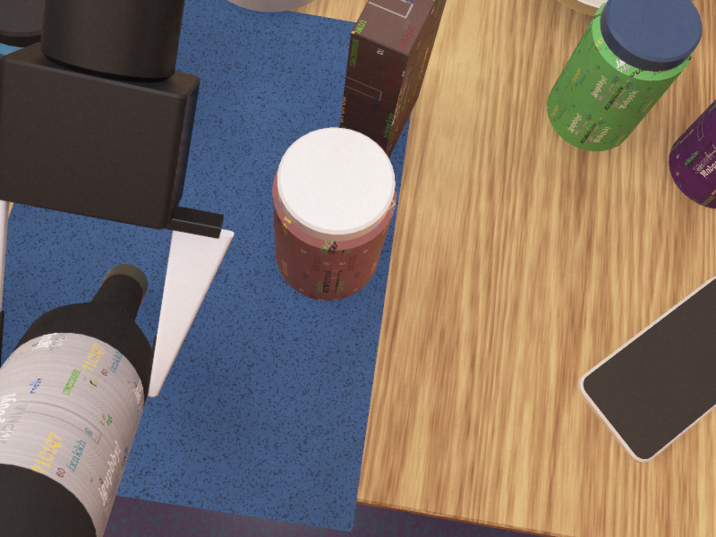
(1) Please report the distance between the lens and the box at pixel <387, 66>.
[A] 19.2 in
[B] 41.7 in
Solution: [A] 19.2 in
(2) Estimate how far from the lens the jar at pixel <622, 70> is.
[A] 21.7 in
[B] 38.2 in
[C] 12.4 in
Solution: [A] 21.7 in
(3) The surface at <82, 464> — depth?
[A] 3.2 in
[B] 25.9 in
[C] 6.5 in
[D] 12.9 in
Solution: [D] 12.9 in
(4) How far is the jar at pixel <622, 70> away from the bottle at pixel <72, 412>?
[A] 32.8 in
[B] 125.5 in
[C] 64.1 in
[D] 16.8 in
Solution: [D] 16.8 in
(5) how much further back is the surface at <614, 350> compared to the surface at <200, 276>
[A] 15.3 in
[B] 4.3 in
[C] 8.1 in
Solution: [C] 8.1 in
